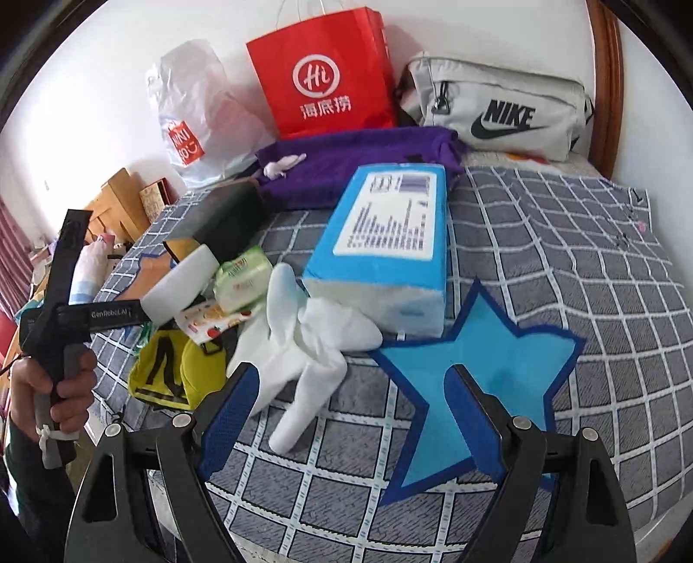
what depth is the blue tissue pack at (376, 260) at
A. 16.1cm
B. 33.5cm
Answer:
A.
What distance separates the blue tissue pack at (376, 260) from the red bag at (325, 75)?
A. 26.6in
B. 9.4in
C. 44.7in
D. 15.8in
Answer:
D.
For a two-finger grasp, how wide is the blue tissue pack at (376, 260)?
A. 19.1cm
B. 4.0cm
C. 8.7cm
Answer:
C.
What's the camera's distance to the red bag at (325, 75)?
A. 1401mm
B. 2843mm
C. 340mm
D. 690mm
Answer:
C.
